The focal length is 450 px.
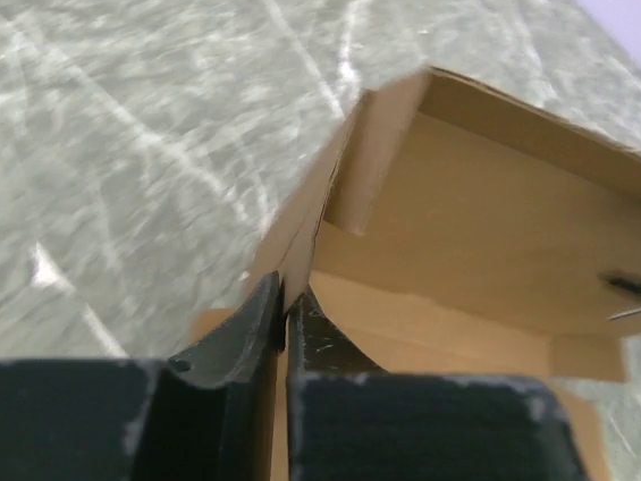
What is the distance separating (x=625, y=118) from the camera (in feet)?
1.467

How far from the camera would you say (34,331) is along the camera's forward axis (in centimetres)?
18.4

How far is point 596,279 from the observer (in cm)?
20.7

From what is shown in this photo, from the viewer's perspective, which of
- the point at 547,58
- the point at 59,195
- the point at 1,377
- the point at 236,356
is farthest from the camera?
the point at 547,58

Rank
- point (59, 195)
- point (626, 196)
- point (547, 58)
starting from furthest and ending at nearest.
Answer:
point (547, 58) → point (59, 195) → point (626, 196)

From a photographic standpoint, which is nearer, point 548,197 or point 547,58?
point 548,197

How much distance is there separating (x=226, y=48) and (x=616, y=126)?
0.379m

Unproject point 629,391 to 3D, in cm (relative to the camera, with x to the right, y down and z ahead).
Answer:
(20.7, 10.2, 30.4)

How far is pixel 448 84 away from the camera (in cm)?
10.8

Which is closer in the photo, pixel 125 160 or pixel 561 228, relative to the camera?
pixel 561 228

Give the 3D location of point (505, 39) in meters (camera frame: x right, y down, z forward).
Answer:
(0.174, -0.190, 0.419)

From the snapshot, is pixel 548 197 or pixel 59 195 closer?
pixel 548 197

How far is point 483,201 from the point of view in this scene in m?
0.167

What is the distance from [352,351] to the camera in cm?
8.7

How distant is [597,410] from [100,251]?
12.09 inches

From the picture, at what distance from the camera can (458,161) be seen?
14.9cm

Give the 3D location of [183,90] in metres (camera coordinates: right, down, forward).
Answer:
(-0.082, -0.089, 0.259)

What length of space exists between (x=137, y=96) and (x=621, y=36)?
55.4cm

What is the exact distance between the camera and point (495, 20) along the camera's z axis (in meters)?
0.426

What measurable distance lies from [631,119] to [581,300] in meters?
0.325

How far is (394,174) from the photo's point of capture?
0.526 feet

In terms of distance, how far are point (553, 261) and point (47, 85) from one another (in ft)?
0.871

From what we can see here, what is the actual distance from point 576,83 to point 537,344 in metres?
0.295
